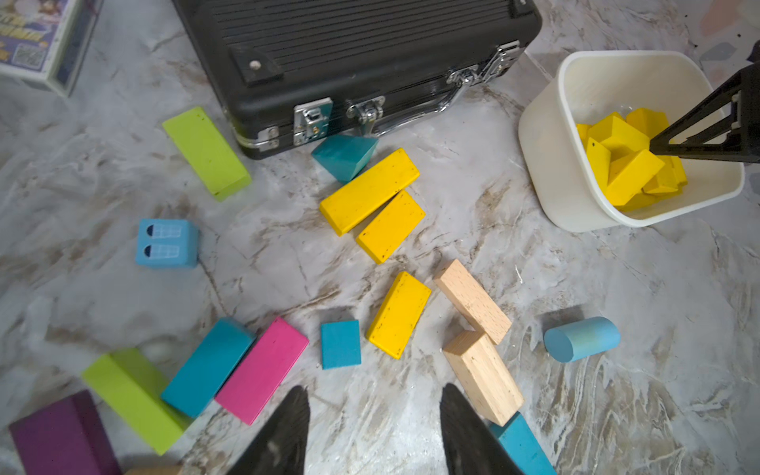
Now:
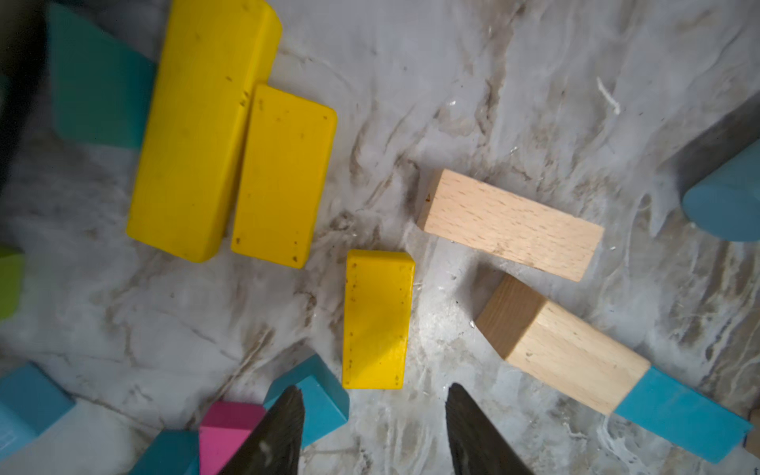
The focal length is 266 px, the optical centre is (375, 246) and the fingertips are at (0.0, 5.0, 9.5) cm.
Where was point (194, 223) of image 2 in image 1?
[351, 216]
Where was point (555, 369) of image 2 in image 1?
[482, 376]
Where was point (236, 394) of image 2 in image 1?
[294, 318]
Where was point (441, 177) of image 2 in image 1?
[453, 261]
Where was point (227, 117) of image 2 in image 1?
[388, 191]
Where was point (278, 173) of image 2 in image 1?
[395, 220]
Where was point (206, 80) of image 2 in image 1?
[388, 177]
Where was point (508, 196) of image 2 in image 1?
[477, 285]
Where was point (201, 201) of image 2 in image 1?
[360, 211]
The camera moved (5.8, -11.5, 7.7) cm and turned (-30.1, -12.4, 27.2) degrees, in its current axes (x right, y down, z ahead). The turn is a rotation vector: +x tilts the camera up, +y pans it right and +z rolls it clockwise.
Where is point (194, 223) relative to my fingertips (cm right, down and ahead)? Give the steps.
In image 1: (351, 216)
Lens distortion: small
Corrected for the turn = (351, 216) rotated by (30.1, 12.4, -27.2) degrees = (357, 59)
Shift in y = 59 - 223 = -164 px
Pixels from centre = 59 - 246 = -187 px
Depth = (focal length * move down - pixels from centre * move ahead) / shift = (266 * (-11.5) - (-187) * 7.7) / (-164) = (-3059 - (-1439.9)) / (-164) = -1619.1 / (-164) = 9.9 cm
Right of the camera = (x - centre x) * depth / focal length = (194 - 375) * 9.9 / 266 = -6.7 cm
Down from the camera = (y - centre y) * depth / focal length = (223 - 246) * 9.9 / 266 = -0.9 cm
Offset = (right, down, depth) - fingertips = (-6.7, -0.9, 9.9) - (0.0, 5.0, 9.5) = (-6.7, -5.9, 0.4) cm
Is that point where the fingertips would close? no
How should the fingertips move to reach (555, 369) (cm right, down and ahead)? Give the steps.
In image 1: (482, 376)
Lens distortion: small
Corrected for the turn = (482, 376) rotated by (30.1, 12.4, -27.2) degrees = (566, 158)
Shift in y = 158 - 369 = -211 px
Pixels from centre = 158 - 246 = -88 px
Depth = (focal length * move down - pixels from centre * move ahead) / shift = (266 * (-11.5) - (-88) * 7.7) / (-211) = (-3059 - (-677.6)) / (-211) = -2381.4 / (-211) = 11.3 cm
Right of the camera ≈ 7.7 cm
Down from the camera ≈ 4.9 cm
Offset = (right, down, depth) - fingertips = (7.7, 4.9, 11.3) - (0.0, 5.0, 9.5) = (7.7, -0.1, 1.8) cm
Is that point where the fingertips would close? no
